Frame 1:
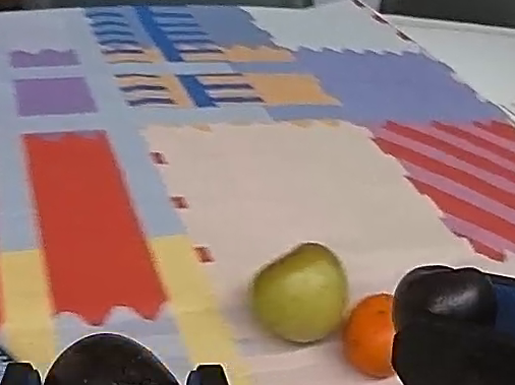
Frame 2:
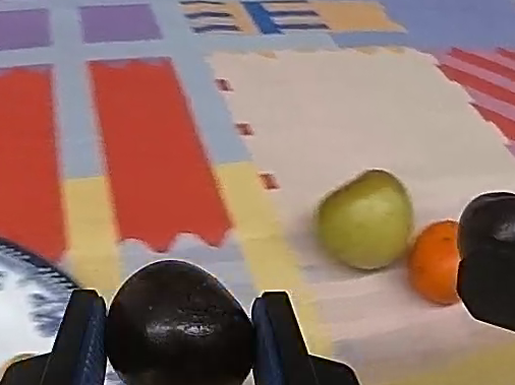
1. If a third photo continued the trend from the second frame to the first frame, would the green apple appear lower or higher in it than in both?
Lower.
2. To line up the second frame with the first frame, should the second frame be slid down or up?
Down.
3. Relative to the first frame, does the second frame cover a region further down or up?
Down.
